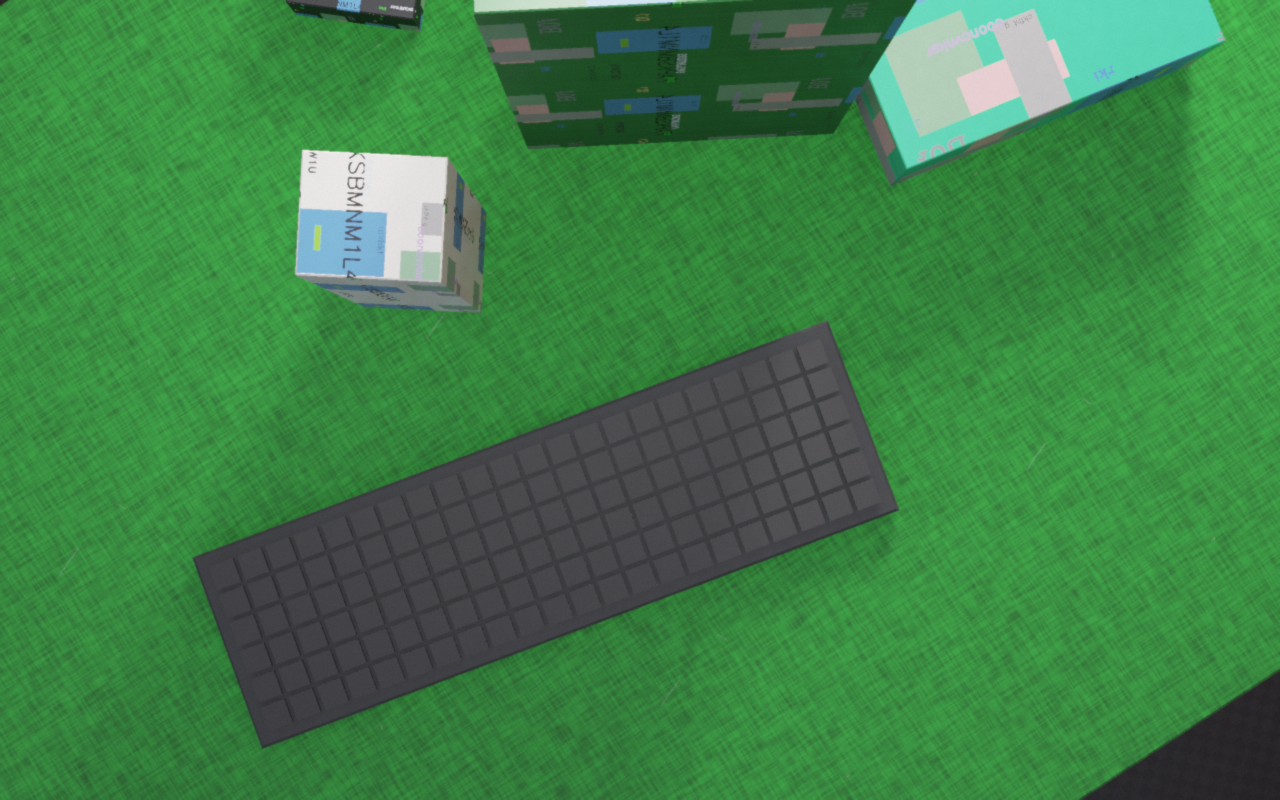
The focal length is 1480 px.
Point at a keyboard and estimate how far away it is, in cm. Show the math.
Location: (545, 534)
Edges: (227, 653), (863, 415)
Apparent size = sqrt((863 - 227)^2 + (653 - 415)^2) = 679 px
Actual size: about 43.3 cm
Depth = focal length * actual size / apparent size = 1480 * 43.3 / 679 = 94.4 cm
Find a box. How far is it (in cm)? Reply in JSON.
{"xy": [390, 231], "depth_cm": 77.2}
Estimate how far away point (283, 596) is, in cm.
94.6
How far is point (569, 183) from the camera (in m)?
0.97
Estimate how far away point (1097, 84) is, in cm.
90.5
